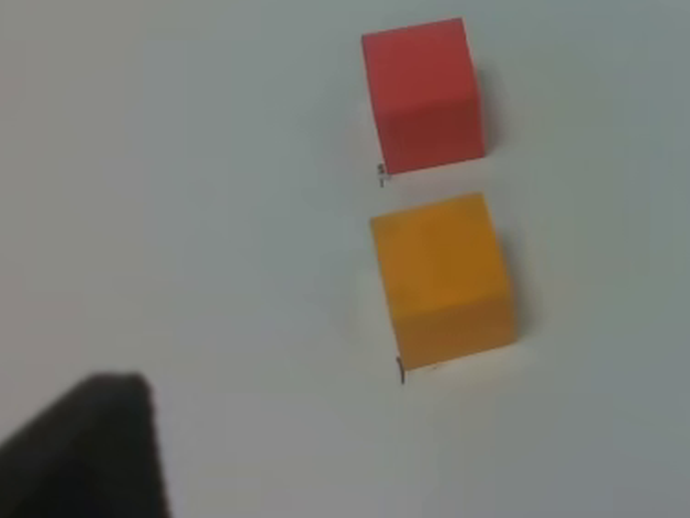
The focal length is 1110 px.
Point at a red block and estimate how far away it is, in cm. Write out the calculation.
Position in the image: (424, 87)
Opposite edges: (411, 26), (438, 165)
Size in the image = √((438 - 411)² + (165 - 26)²) = 142 px
Actual size ≈ 5.7 cm
Depth = focal length · actual size / size in the image = 1110 · 5.7 / 142 = 44.6 cm
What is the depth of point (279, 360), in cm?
40.2
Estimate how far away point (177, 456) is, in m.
0.381
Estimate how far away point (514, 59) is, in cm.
49.1
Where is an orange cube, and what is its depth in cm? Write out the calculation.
Position in the image: (445, 274)
Opposite edges: (427, 207), (464, 354)
Size in the image = √((464 - 427)² + (354 - 207)²) = 152 px
Actual size ≈ 5.4 cm
Depth = focal length · actual size / size in the image = 1110 · 5.4 / 152 = 39.4 cm
